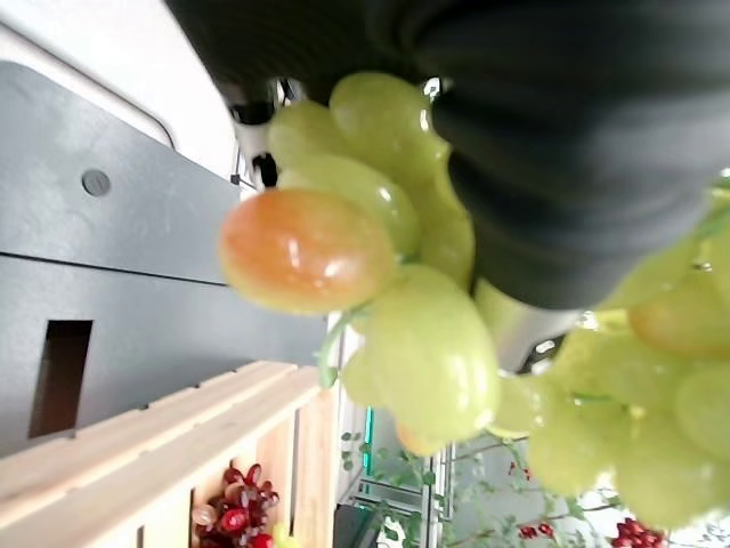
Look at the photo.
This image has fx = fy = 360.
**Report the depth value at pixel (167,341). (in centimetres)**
Close to 37.6 centimeters.

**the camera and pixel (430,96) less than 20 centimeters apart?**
yes

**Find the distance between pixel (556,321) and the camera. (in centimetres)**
It's 7.7 centimeters away.

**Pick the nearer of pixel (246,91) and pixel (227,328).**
Pixel (246,91) is the nearer one.

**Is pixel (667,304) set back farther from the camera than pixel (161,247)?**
no

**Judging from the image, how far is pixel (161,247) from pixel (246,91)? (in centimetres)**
32.5 centimeters

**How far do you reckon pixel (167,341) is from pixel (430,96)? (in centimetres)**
Close to 37.4 centimeters.

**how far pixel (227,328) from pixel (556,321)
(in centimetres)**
Roughly 45.6 centimeters in a straight line.

